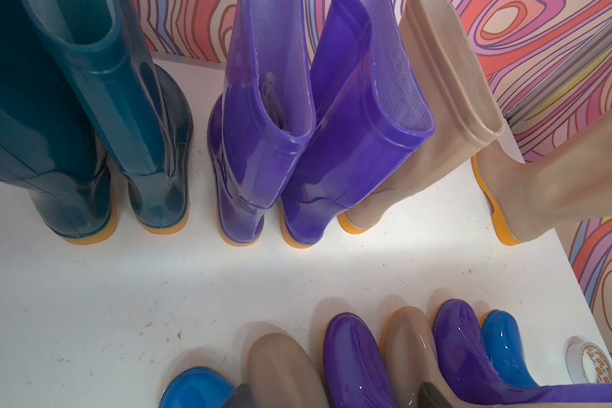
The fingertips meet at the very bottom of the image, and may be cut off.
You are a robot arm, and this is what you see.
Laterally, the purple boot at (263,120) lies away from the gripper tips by 3.9 centimetres to the left.
